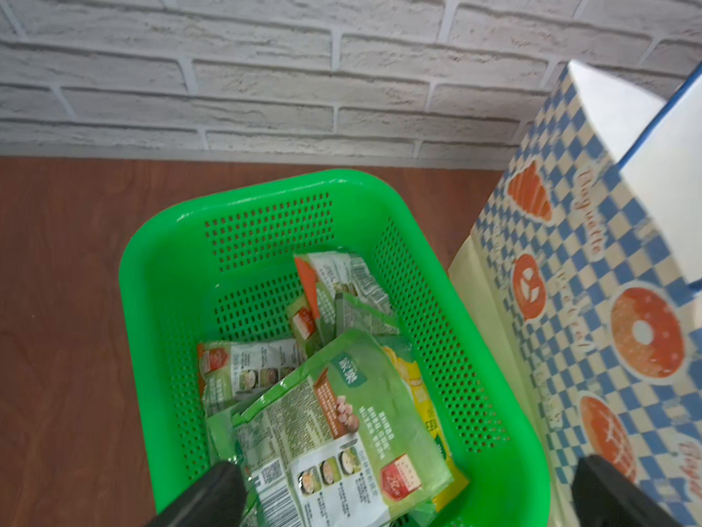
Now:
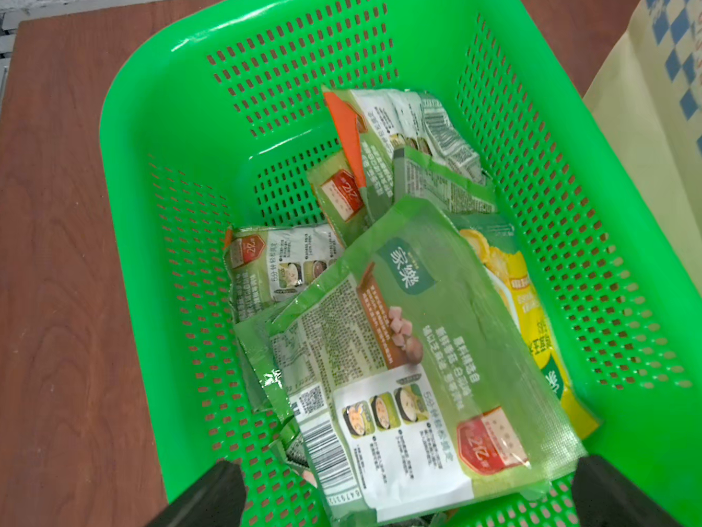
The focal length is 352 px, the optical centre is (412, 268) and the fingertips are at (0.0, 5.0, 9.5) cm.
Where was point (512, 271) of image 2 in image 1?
[411, 374]
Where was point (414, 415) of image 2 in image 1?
[352, 469]
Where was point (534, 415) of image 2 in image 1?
[424, 456]
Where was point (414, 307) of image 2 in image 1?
[353, 395]
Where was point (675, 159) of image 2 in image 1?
[497, 308]
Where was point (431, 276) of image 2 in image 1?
[365, 375]
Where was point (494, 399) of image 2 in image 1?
[402, 449]
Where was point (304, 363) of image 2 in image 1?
[267, 443]
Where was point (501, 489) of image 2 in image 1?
[407, 508]
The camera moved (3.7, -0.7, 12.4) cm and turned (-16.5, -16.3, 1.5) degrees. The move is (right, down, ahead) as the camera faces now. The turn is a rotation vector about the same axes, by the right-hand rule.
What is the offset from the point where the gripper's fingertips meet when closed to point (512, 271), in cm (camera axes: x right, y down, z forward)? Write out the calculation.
In image 1: (411, 374)
Lens distortion: small
Corrected for the turn = (411, 374) rotated by (16.5, 16.3, -1.5) degrees = (514, 270)
Parallax in x = 514 - 512 = 2 px, too small to triangulate
Estimated depth ≈ 23.8 cm
Right of the camera = (x - centre x) × depth / focal length = (512 - 412) × 23.8 / 352 = 6.8 cm
Down from the camera = (y - centre y) × depth / focal length = (271 - 268) × 23.8 / 352 = 0.2 cm
Offset = (right, down, depth) - fingertips = (6.8, 0.2, 23.8) - (0.0, 5.0, 9.5) = (6.8, -4.8, 14.3) cm
Would the fingertips close on that exact spot? no
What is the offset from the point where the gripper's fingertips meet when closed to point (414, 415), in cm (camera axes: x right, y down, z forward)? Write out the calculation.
In image 1: (352, 469)
Lens distortion: small, but non-square pixels can throw off triangulation
Estimated depth ≈ 17.3 cm
Right of the camera ≈ 0.1 cm
Down from the camera ≈ 6.8 cm
Offset = (right, down, depth) - fingertips = (0.1, 6.8, 17.3) - (0.0, 5.0, 9.5) = (0.1, 1.8, 7.8) cm
Would the fingertips close on that exact spot? no
